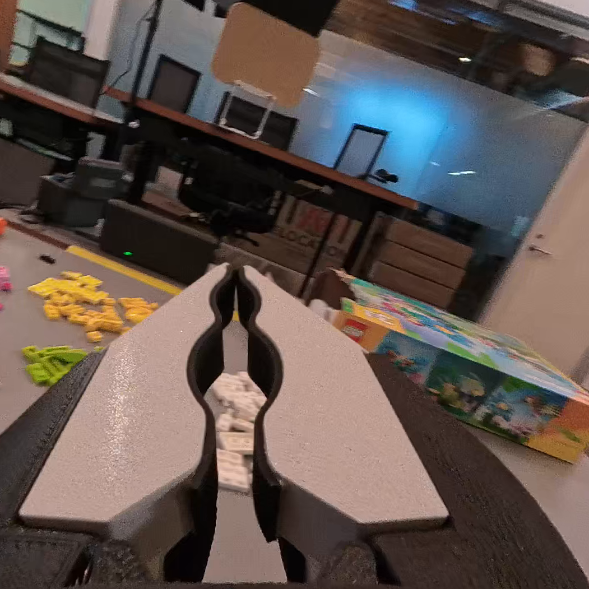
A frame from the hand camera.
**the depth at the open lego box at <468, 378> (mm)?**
About 432 millimetres

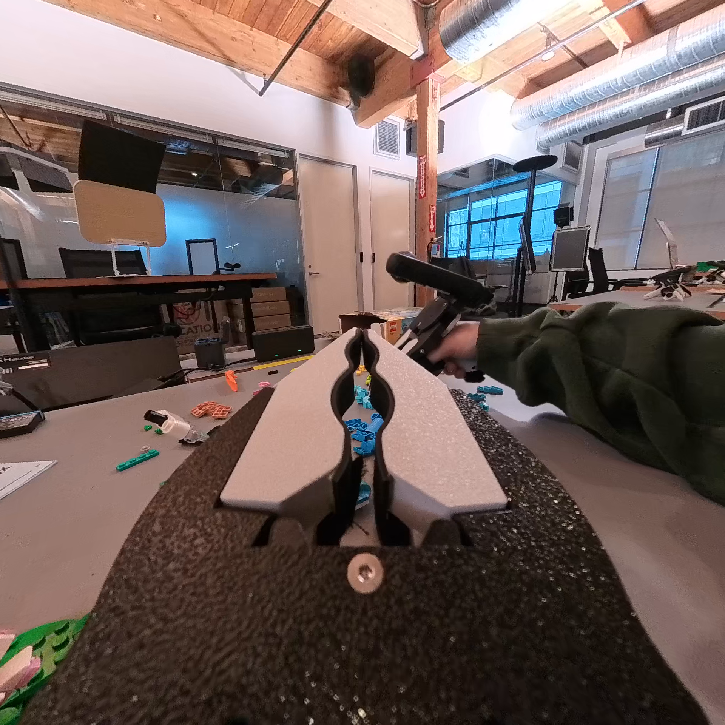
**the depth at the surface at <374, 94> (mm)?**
About 3927 millimetres

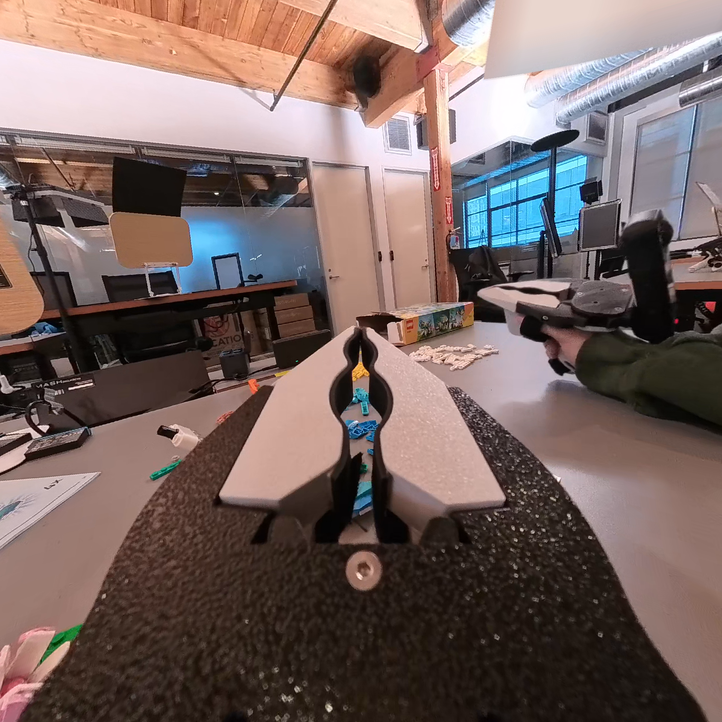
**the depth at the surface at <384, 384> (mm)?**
About 99 millimetres

